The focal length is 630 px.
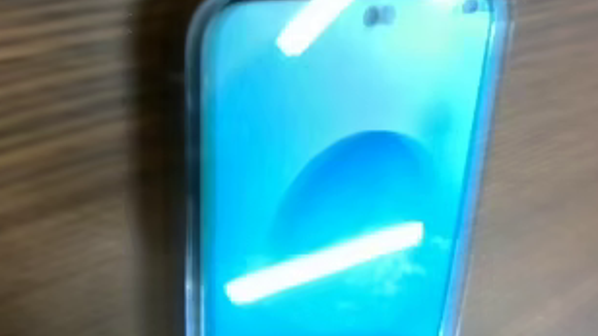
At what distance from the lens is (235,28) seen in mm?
89

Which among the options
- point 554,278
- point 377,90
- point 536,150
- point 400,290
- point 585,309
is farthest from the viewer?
point 585,309

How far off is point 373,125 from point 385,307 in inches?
1.64

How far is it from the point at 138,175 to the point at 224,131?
15 millimetres

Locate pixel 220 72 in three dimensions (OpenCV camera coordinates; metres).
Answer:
(-0.011, -0.014, 0.089)

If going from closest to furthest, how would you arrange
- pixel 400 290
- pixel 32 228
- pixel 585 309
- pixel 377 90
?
pixel 32 228 < pixel 377 90 < pixel 400 290 < pixel 585 309

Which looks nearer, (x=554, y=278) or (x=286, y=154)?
(x=286, y=154)

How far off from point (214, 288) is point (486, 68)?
0.069 m

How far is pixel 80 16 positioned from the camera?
8.2 centimetres

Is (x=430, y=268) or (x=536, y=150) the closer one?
(x=430, y=268)

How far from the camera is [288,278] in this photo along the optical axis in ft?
0.363

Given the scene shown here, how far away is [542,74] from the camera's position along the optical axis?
6.39 inches

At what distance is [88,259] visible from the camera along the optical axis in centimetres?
9.4

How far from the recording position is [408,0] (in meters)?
0.108

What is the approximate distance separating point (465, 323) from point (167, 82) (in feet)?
0.394

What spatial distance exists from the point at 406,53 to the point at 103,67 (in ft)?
0.172

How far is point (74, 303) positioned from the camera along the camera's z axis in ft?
0.312

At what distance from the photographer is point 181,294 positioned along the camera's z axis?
0.108m

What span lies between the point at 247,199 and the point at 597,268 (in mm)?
172

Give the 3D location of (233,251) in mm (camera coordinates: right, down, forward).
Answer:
(-11, 13, 101)

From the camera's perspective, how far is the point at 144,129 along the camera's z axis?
9.4cm

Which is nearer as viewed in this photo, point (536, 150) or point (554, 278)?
point (536, 150)

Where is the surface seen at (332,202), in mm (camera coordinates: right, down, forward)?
(6, 6, 112)
